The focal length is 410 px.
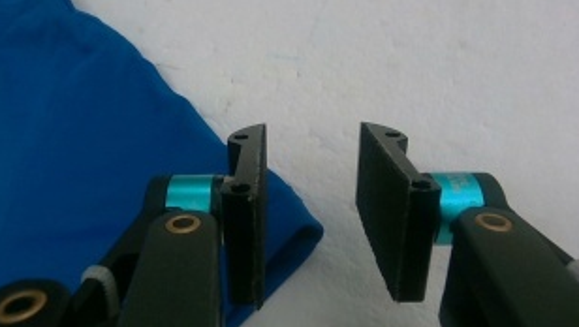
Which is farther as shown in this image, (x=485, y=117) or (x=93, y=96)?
(x=93, y=96)

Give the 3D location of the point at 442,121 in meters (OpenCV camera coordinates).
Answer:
(0.051, -0.014, 0.139)

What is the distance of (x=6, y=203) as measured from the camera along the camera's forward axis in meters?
0.155

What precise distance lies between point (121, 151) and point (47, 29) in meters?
0.091

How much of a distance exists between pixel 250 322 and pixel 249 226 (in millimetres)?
56

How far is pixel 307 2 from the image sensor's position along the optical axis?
17.9 centimetres

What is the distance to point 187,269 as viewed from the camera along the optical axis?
0.193ft

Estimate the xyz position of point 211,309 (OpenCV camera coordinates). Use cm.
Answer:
(-1.0, 1.9, 5.2)

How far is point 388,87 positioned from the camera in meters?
0.150

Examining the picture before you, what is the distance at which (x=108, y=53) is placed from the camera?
0.175 meters

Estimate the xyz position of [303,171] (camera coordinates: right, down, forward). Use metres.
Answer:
(0.005, 0.003, 0.140)

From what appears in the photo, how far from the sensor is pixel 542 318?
51 millimetres

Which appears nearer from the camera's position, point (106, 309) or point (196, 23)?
point (106, 309)

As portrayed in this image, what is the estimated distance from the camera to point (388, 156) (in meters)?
0.087

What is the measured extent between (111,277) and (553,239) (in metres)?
0.113

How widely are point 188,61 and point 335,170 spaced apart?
8.5 centimetres

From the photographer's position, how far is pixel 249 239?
78 millimetres

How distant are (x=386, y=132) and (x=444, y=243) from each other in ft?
0.103

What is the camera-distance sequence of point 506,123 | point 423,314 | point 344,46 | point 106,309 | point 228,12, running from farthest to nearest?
point 228,12, point 344,46, point 506,123, point 423,314, point 106,309

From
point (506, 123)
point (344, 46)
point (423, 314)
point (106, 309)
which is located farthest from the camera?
point (344, 46)

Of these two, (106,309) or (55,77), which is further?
(55,77)

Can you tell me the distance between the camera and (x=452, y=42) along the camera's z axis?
154 mm

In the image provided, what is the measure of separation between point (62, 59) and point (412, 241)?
0.587ft
